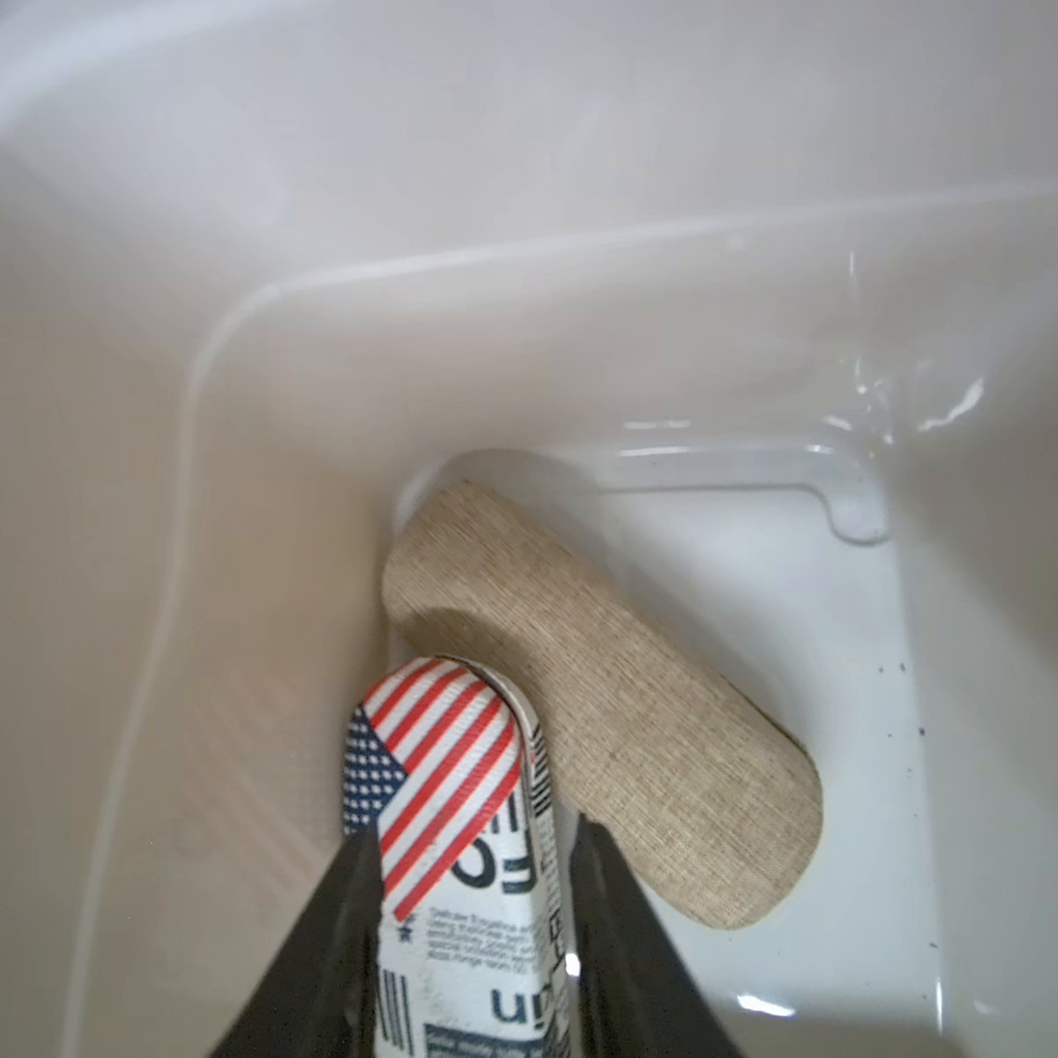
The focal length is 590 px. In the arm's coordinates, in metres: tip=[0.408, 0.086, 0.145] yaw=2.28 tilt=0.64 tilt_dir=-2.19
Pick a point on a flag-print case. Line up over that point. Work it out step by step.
Flag-print case: at (443, 779)
Spot straight below the gripper: (512, 760)
Offset right in the image: about -0.019 m
Offset up in the image: about -0.006 m
Image right, in the arm's axes = (cos(yaw), sin(yaw)) = (cos(2.28), sin(2.28)) = (-0.651, 0.759)
Image up, in the arm's axes = (-sin(yaw), cos(yaw)) = (-0.759, -0.651)
Move = offset right * image right + offset up * image up = -0.019 * (-0.651, 0.759) + (-0.006) * (-0.759, -0.651) = (0.017, -0.011) m
Goal = tip + move = (0.408, 0.086) + (0.017, -0.011) = (0.425, 0.075) m
Length of the move = sqrt(0.017^2 + (-0.011)^2) = 0.02025 m
Already lined up (within 0.02 m)? 0.02025 >= 0.02, so no
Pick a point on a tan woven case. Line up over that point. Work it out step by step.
Tan woven case: at (609, 714)
Spot straight below the gripper: (512, 760)
Offset right in the image: about 0.028 m
Offset up in the image: about 0.011 m
Image right, in the arm's axes = (cos(yaw), sin(yaw)) = (cos(2.28), sin(2.28)) = (-0.651, 0.759)
Image up, in the arm's axes = (-sin(yaw), cos(yaw)) = (-0.759, -0.651)
Move = offset right * image right + offset up * image up = 0.028 * (-0.651, 0.759) + 0.011 * (-0.759, -0.651) = (-0.027, 0.014) m
Goal = tip + move = (0.408, 0.086) + (-0.027, 0.014) = (0.381, 0.100) m
Length of the move = sqrt((-0.027)^2 + 0.014^2) = 0.030 m
Already lined up (within 0.02 m)? 0.030 >= 0.02, so no
